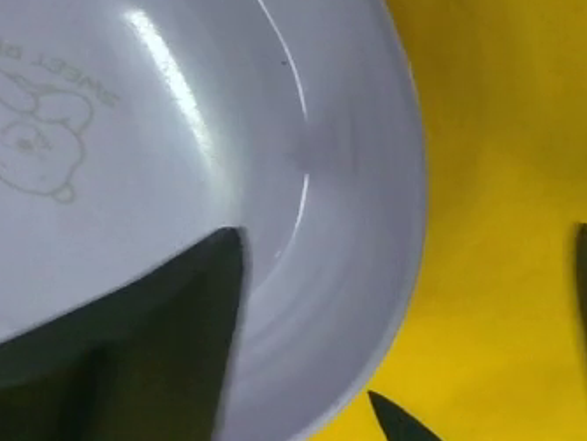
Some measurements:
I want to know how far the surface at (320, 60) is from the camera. 14.5cm
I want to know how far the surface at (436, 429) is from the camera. 20.4cm
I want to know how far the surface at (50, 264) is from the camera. 20.0cm
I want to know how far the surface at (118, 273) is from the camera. 19.6cm
